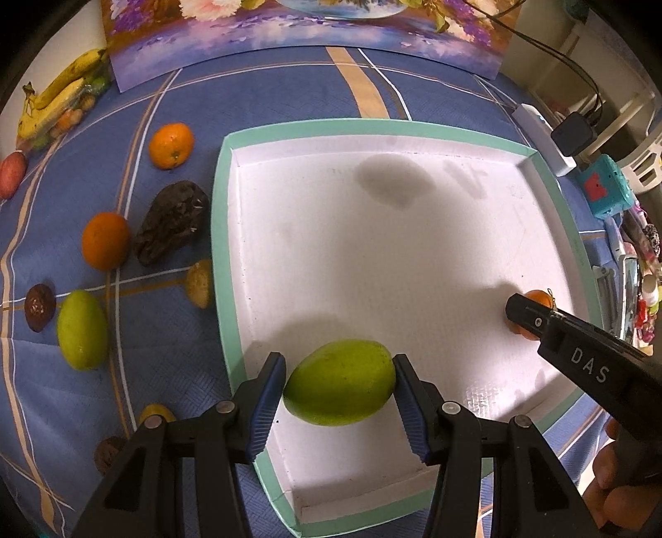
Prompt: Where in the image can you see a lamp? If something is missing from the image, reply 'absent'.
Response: absent

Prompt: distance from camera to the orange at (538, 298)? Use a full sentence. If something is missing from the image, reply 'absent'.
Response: Judging by eye, the orange at (538, 298) is 129 millimetres from the camera.

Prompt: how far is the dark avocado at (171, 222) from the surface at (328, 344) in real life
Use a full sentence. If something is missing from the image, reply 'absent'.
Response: The vector from the surface at (328, 344) to the dark avocado at (171, 222) has a length of 105 millimetres.

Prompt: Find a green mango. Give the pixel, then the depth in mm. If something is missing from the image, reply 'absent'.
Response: (339, 382), 94 millimetres

